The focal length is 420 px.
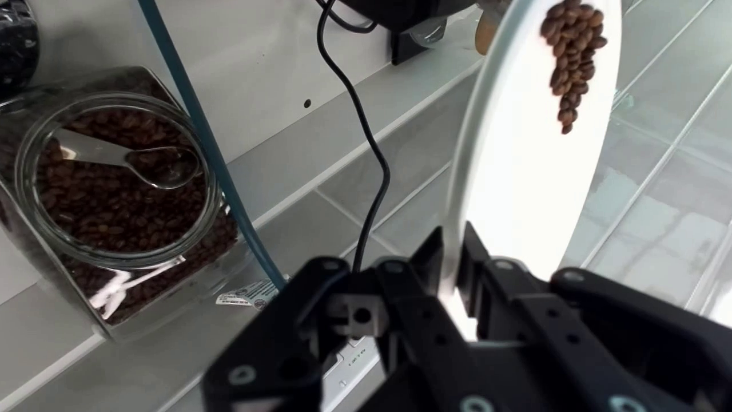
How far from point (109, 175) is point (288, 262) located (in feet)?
0.668

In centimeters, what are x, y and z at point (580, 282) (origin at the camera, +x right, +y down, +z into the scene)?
(5.9, 2.1, 11.6)

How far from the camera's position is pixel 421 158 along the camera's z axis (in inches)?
22.81

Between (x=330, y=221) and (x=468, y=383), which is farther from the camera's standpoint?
(x=330, y=221)

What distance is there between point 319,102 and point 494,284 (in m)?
0.540

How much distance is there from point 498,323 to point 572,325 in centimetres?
2.7

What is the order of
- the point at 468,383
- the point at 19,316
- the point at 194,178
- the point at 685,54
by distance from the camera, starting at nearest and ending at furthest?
the point at 468,383, the point at 194,178, the point at 19,316, the point at 685,54

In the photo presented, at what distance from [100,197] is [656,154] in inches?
26.64

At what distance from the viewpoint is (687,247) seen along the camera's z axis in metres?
0.501

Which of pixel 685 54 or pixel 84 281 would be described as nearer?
pixel 84 281

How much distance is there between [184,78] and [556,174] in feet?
0.755

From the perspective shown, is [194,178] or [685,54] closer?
[194,178]

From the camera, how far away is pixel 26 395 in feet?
1.291

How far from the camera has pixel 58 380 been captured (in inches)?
15.86

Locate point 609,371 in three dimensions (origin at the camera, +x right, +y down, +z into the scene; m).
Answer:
(0.043, 0.029, 0.076)

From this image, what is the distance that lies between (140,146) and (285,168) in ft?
0.741

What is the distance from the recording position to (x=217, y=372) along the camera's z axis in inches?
3.32

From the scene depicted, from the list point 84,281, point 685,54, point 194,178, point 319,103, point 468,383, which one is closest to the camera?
point 468,383

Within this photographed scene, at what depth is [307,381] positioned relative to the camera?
8.6cm

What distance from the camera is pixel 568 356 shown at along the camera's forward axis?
0.267 feet

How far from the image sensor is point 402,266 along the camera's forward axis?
0.126 metres

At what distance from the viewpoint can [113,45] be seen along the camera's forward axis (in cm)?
37.5

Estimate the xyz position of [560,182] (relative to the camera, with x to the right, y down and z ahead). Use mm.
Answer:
(109, -14, 240)
